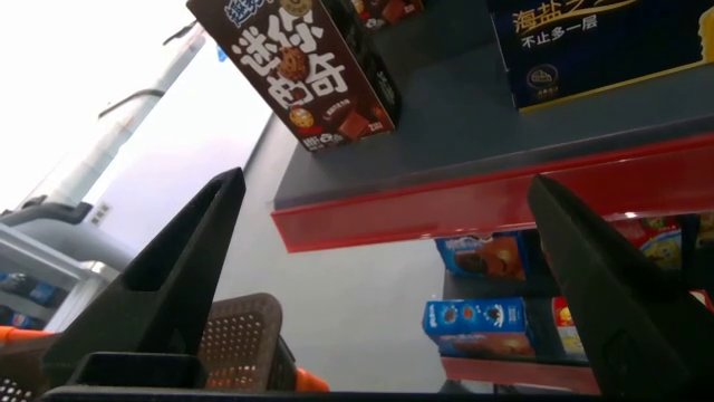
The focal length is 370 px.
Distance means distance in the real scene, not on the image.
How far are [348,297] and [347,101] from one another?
1083 millimetres

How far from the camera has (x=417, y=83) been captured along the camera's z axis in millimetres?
313

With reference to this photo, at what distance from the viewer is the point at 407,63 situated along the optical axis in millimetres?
340

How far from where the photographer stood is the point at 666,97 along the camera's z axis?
19.2 centimetres

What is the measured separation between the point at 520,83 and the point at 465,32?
0.126m

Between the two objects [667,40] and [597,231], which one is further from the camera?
[667,40]

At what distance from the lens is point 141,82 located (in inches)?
78.74

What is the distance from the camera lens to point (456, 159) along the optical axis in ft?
0.782

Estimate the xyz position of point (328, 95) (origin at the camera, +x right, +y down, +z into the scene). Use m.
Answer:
(-0.020, -0.083, 0.272)

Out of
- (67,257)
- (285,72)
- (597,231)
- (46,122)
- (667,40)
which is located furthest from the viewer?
(46,122)

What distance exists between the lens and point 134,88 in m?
1.976

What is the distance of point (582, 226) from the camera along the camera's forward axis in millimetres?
102

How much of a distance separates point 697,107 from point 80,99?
2488 mm

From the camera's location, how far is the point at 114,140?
173.1 centimetres

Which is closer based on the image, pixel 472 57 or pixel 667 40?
pixel 667 40

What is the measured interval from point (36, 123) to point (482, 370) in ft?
7.412

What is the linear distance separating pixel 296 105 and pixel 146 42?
2581 millimetres

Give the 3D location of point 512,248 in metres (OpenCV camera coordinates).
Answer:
(0.233, 0.062, 0.542)

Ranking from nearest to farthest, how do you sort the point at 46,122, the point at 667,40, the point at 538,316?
the point at 667,40
the point at 538,316
the point at 46,122

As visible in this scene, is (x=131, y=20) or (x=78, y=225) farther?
(x=131, y=20)

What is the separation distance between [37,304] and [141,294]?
1.741 m

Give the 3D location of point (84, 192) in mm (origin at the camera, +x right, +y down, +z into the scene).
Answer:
(-1195, -63, 1596)

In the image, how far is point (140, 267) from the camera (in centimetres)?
8.9
